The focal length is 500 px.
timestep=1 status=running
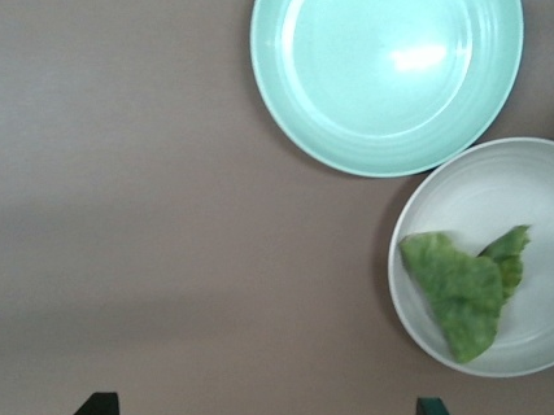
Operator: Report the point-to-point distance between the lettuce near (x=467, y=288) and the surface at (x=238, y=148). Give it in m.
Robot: About 0.21 metres.
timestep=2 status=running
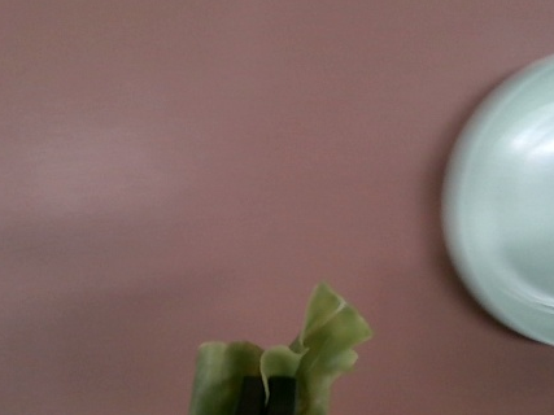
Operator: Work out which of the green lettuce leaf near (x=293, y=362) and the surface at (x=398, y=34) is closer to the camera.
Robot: The green lettuce leaf near (x=293, y=362).
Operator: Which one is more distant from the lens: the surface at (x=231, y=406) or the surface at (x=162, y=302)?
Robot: The surface at (x=162, y=302).
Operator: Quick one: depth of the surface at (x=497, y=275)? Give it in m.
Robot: About 0.33 metres.
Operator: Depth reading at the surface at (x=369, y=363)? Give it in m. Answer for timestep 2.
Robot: About 0.36 metres.
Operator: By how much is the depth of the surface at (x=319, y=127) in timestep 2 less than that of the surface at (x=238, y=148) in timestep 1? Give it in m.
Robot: 0.05 metres.
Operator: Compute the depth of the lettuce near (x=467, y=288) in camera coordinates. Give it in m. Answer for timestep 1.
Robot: About 0.39 metres.
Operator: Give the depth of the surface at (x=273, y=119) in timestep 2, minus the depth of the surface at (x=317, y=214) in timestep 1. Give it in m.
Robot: -0.06 metres.
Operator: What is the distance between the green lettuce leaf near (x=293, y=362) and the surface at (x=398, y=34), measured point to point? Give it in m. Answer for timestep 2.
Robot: About 0.26 metres.
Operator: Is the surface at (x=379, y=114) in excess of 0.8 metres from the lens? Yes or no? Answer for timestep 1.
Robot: No.
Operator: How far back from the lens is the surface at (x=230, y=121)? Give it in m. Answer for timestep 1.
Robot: About 0.40 metres.
